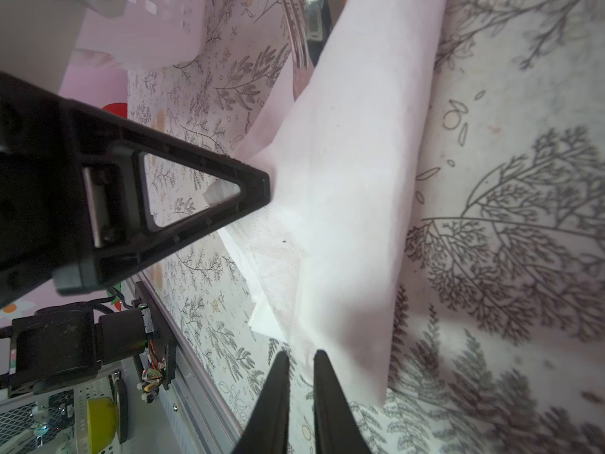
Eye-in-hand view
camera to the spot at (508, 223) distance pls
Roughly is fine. roughly 8 centimetres
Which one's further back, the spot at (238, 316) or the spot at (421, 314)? the spot at (238, 316)
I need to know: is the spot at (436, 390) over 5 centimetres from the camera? yep
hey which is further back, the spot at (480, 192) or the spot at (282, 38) the spot at (282, 38)
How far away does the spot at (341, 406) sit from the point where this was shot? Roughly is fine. roughly 7 centimetres
